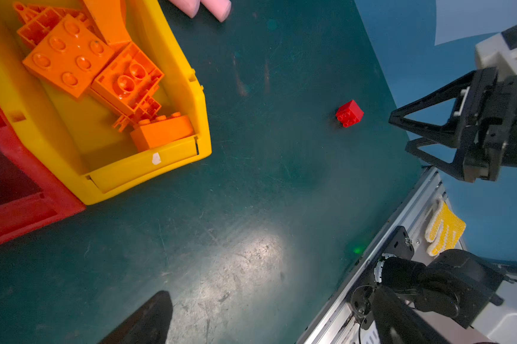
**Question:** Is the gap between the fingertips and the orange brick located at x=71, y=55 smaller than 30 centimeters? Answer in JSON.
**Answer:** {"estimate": true}

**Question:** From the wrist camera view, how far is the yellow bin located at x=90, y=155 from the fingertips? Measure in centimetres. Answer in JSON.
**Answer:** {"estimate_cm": 21.3}

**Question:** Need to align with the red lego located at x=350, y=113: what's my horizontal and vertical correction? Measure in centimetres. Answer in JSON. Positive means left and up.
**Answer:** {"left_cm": -14.0, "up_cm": 3.0}

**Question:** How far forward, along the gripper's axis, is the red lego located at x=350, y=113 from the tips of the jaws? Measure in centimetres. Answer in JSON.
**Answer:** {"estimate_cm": 28.7}

